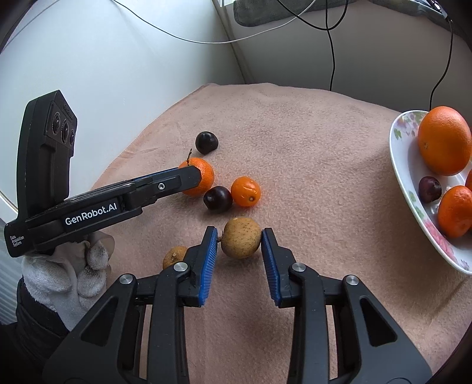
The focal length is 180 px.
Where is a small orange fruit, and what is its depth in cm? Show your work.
Position in the image: (244, 190)
Edge pixels: (232, 183), (258, 200)
Apparent size = √((258 - 232)² + (200 - 183)²) = 31 px
Physical size ≈ 2.6 cm
Depth = focal length × physical size / apparent size = 180 × 2.6 / 31 = 15.1 cm
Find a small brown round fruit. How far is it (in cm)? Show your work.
Position in the image: (241, 234)
Edge pixels: (236, 258), (246, 217)
Apparent size = √((246 - 236)² + (258 - 217)²) = 42 px
Physical size ≈ 2.7 cm
Depth = focal length × physical size / apparent size = 180 × 2.7 / 42 = 11.6 cm
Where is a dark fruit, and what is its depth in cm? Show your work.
Position in the image: (205, 141)
Edge pixels: (196, 147), (216, 136)
Apparent size = √((216 - 196)² + (147 - 136)²) = 23 px
Physical size ≈ 2.7 cm
Depth = focal length × physical size / apparent size = 180 × 2.7 / 23 = 21.1 cm
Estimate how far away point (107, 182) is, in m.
0.267
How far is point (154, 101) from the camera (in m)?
0.315
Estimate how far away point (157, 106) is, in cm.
32.5
